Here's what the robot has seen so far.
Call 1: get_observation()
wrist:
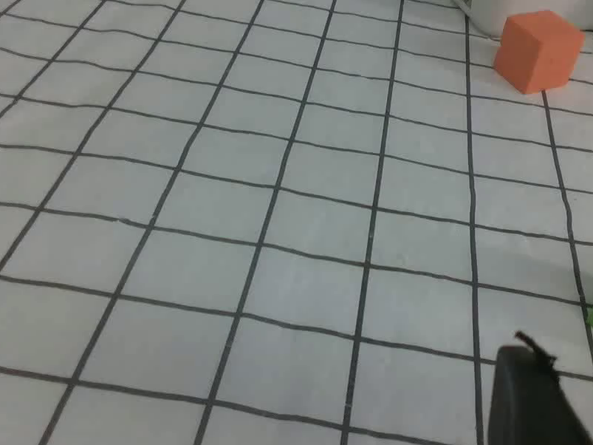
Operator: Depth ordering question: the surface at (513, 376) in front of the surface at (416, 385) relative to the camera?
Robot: yes
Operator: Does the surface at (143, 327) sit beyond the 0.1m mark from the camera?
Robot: yes
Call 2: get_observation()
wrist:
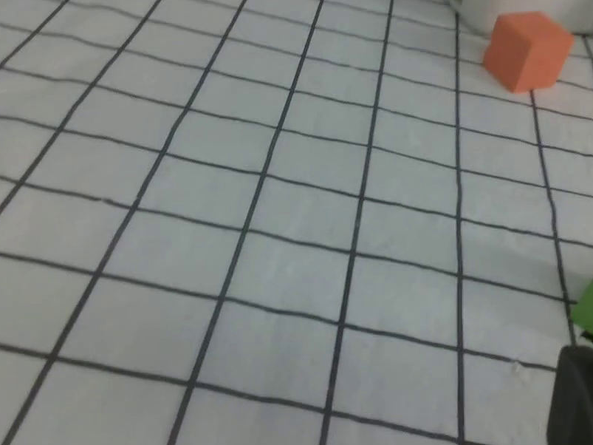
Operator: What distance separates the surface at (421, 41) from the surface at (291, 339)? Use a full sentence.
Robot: The surface at (421, 41) and the surface at (291, 339) sit about 0.264m from each other.
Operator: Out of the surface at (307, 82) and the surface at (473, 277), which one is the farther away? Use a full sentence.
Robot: Given the surface at (307, 82) and the surface at (473, 277), the farther one from the lens is the surface at (307, 82).
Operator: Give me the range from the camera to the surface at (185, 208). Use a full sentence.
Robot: The z-distance from the camera to the surface at (185, 208) is 0.299m.
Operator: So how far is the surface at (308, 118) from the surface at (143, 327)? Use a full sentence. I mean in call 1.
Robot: Taking depth into account, the surface at (308, 118) and the surface at (143, 327) are 0.161m apart.
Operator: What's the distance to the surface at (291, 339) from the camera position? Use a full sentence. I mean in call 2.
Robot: The range from the camera to the surface at (291, 339) is 0.256m.
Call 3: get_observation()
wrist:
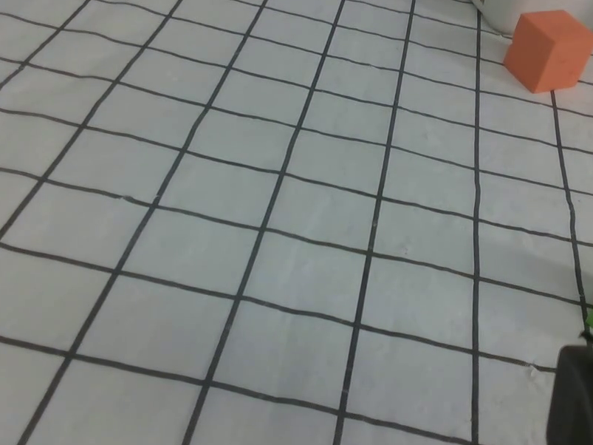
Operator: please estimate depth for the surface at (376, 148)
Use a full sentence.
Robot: The image puts the surface at (376, 148) at a depth of 0.348m.
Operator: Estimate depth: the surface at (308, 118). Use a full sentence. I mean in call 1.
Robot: The distance from the camera to the surface at (308, 118) is 0.371m.
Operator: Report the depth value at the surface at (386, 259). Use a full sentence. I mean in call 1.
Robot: The distance from the camera to the surface at (386, 259) is 0.297m.
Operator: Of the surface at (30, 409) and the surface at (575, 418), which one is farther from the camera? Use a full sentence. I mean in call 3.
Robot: Comparing the surface at (30, 409) and the surface at (575, 418), the more distant object is the surface at (30, 409).
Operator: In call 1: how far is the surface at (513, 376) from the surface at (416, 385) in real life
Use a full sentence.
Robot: The real-world distance between the surface at (416, 385) and the surface at (513, 376) is approximately 0.159m.
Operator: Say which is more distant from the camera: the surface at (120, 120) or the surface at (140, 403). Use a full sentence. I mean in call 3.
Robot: Between the surface at (120, 120) and the surface at (140, 403), the more distant from the lens is the surface at (120, 120).
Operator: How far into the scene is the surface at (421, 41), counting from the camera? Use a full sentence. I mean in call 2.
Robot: The z-distance from the camera to the surface at (421, 41) is 0.443m.
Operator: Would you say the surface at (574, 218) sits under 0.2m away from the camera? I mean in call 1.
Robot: no
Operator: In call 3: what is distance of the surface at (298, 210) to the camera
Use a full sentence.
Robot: Along the camera's viewing axis, the surface at (298, 210) is 0.306m out.
